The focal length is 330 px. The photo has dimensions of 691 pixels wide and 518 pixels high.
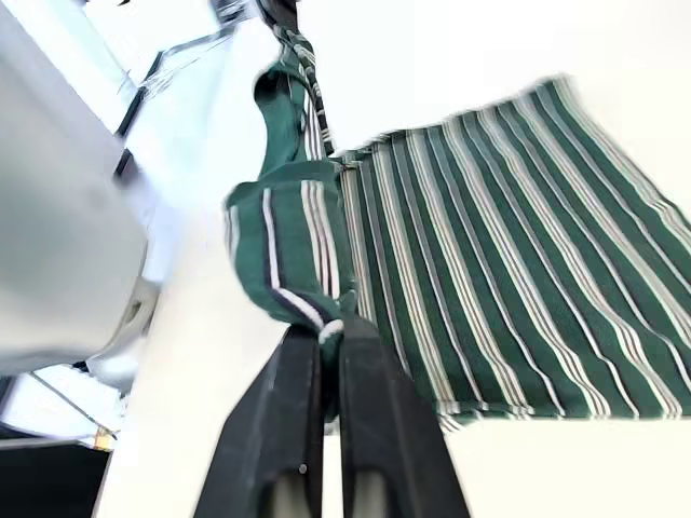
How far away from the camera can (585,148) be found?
26.8cm

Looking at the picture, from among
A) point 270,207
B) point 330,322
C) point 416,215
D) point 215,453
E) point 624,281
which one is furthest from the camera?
point 416,215

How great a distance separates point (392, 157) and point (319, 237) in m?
0.247

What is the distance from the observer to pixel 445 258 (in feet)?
0.798

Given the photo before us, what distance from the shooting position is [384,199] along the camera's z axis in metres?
0.294

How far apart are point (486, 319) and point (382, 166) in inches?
7.23

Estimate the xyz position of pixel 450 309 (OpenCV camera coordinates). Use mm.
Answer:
(72, 20, 221)

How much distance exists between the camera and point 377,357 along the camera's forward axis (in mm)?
69

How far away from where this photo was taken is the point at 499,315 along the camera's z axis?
0.689ft

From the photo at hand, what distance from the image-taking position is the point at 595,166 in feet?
0.840

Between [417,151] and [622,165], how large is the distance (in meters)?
0.163

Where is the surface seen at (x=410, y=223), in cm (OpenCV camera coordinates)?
(5.5, -4.6, 27.0)

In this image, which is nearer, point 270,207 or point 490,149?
point 270,207

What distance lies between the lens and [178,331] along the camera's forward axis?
0.958 ft

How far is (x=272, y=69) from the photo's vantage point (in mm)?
158

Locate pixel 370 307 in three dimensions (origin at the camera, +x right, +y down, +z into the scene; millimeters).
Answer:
(20, 20, 239)

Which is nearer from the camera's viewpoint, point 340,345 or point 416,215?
point 340,345

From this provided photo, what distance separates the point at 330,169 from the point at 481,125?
0.252 meters

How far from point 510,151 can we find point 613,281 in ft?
0.466

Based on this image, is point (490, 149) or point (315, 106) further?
point (490, 149)

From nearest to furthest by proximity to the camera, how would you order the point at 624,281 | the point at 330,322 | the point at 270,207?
the point at 330,322 < the point at 270,207 < the point at 624,281

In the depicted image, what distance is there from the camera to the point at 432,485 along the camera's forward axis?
0.052 metres

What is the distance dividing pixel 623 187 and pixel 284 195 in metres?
0.259
